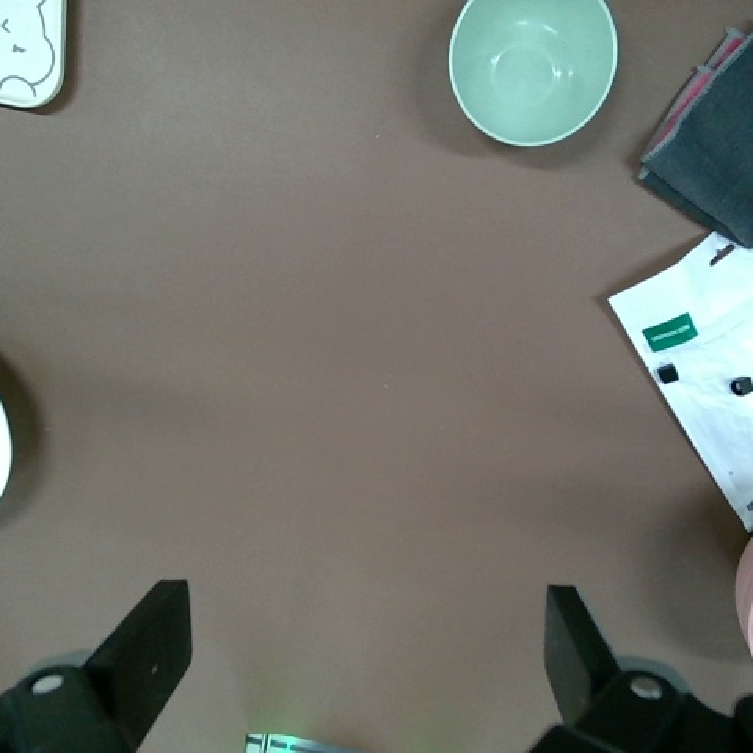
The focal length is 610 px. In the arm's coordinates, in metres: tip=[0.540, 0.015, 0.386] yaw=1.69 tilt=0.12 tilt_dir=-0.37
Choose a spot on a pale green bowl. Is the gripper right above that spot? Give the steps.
Pale green bowl: pixel (532, 63)
Spot straight below the gripper: (420, 350)
Error right in the picture: about 0.091 m
Error up in the picture: about 0.230 m
Picture right, in the arm's axes = (cos(yaw), sin(yaw)) = (cos(1.69), sin(1.69)) = (-0.119, 0.993)
Picture up, in the arm's axes = (-sin(yaw), cos(yaw)) = (-0.993, -0.119)
Move = error right * picture right + error up * picture up = 0.091 * (-0.119, 0.993) + 0.230 * (-0.993, -0.119) = (-0.239, 0.063) m
New position = tip + move = (0.540, 0.015) + (-0.239, 0.063) = (0.301, 0.078) m
Distance to move = sqrt((-0.239)^2 + 0.063^2) = 0.247 m
Lined up (within 0.02 m)? 0.247 >= 0.02, so no
